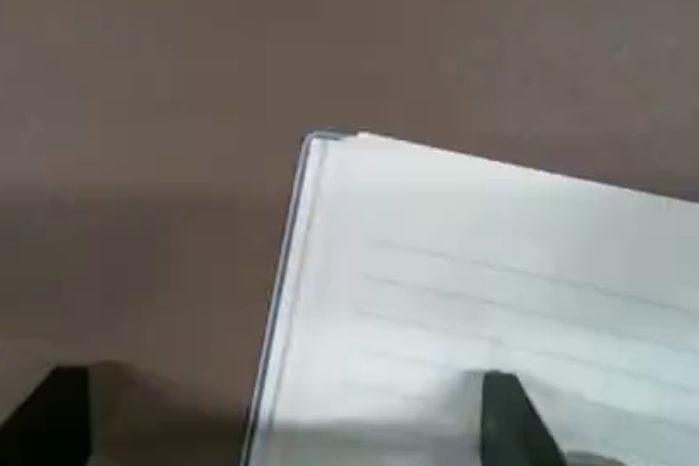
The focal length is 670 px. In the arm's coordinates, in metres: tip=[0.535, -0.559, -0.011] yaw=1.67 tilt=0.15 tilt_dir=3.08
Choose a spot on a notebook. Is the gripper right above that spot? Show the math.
Notebook: pixel (684, 341)
Going straight down, the gripper lands at: (288, 379)
Gap right in the image ≈ 0.085 m
Gap up in the image ≈ 0.013 m
Image right, in the arm's axes = (cos(yaw), sin(yaw)) = (cos(1.67), sin(1.67)) = (-0.099, 0.995)
Image up, in the arm's axes = (-sin(yaw), cos(yaw)) = (-0.995, -0.099)
Move = gap right × image right + gap up × image up = 0.085 × (-0.099, 0.995) + 0.013 × (-0.995, -0.099) = (-0.021, 0.083) m
New position = tip + move = (0.535, -0.559) + (-0.021, 0.083) = (0.514, -0.476) m
Distance to move = √((-0.021)² + 0.083²) = 0.086 m
Lined up (within 0.02 m)? 0.086 ≥ 0.02, so no
